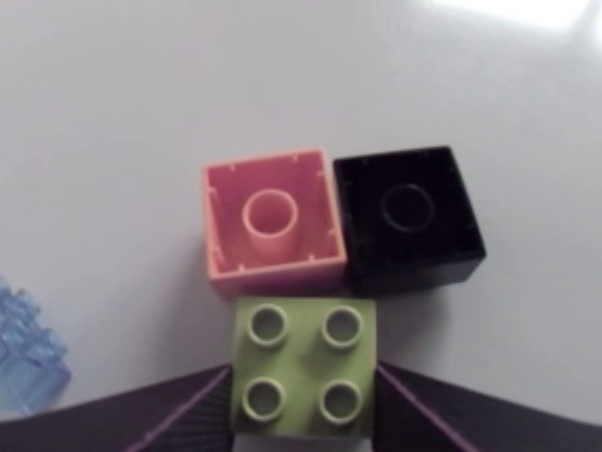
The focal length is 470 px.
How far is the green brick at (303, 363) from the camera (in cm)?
10.4
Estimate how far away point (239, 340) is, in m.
0.10
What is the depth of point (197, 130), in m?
0.15
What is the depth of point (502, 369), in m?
0.12
